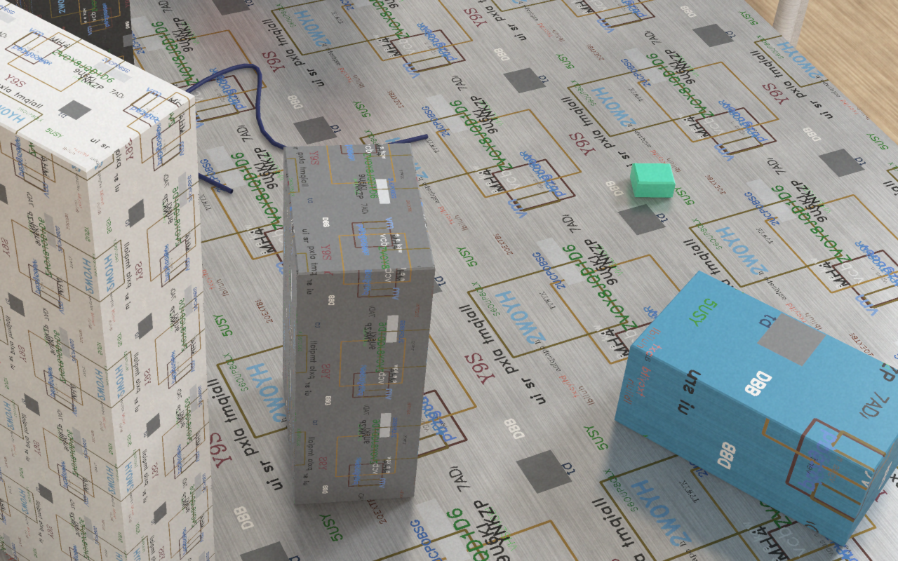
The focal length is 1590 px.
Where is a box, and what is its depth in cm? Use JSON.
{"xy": [354, 320], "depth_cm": 72.7}
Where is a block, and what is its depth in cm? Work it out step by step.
Location: (652, 180)
Endpoints: (631, 180), (673, 180)
Apparent size = 673 - 631 = 42 px
Physical size: about 2.7 cm
Depth = focal length * physical size / apparent size = 1590 * 2.7 / 42 = 102.2 cm
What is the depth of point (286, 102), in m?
1.06
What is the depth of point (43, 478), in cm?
70.7
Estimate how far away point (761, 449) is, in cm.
81.6
